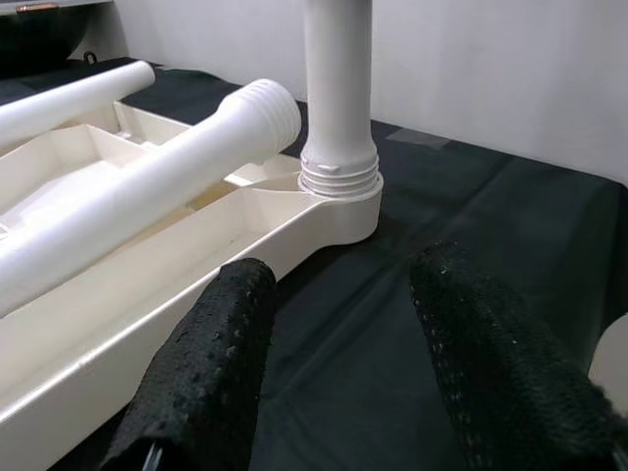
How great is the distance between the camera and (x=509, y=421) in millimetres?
61

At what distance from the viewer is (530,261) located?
0.950 ft

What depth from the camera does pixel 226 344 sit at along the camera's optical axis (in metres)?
0.07

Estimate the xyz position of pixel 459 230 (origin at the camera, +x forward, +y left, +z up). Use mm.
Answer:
(322, -112, 9)

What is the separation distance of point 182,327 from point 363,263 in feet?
0.74

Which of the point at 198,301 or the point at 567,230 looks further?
the point at 567,230

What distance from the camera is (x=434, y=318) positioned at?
0.09 m

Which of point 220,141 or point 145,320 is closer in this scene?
point 145,320

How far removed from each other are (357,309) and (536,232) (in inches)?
6.69

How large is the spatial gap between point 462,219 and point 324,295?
14.7 centimetres

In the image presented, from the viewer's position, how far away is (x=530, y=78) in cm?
39.3

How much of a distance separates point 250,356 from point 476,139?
0.45m

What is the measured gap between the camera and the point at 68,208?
219 mm

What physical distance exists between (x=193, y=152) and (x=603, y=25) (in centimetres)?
35.8

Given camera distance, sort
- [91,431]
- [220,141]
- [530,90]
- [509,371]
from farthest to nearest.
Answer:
1. [530,90]
2. [220,141]
3. [91,431]
4. [509,371]

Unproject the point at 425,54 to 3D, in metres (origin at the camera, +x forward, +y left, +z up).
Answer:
(0.449, -0.119, 0.210)

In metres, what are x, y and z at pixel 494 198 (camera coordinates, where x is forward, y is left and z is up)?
(0.362, -0.157, 0.038)

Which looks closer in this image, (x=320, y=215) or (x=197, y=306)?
(x=197, y=306)

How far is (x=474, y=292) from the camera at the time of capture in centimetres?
7.3

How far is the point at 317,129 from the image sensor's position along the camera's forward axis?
0.28 metres

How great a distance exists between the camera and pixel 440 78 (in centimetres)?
44.9

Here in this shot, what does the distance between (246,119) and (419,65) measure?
0.27 meters

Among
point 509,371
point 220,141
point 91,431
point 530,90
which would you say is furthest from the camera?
point 530,90
